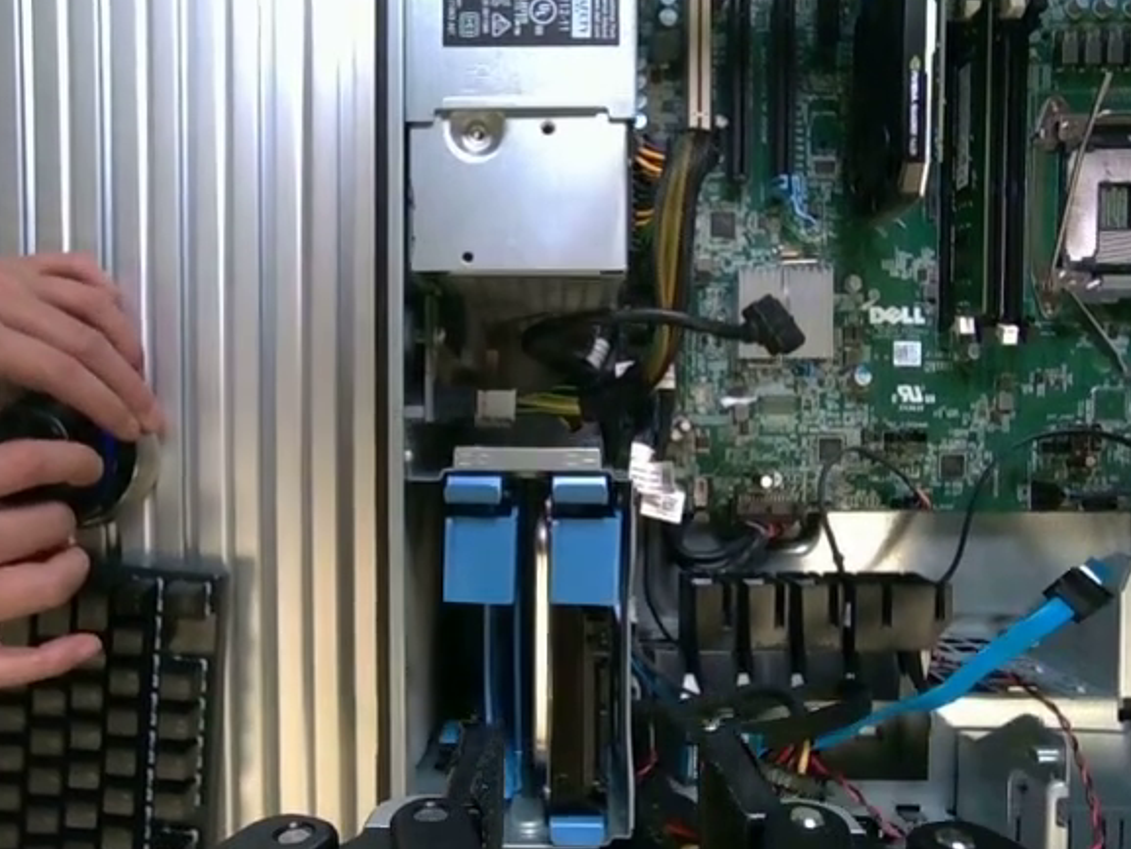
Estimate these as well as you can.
width of the blue bracket seen at column 587, row 528 in m? Leave out the unit. -> 0.021
Roughly how long would you say the blue bracket seen at column 587, row 528 is in m? Leave out the unit. -> 0.040
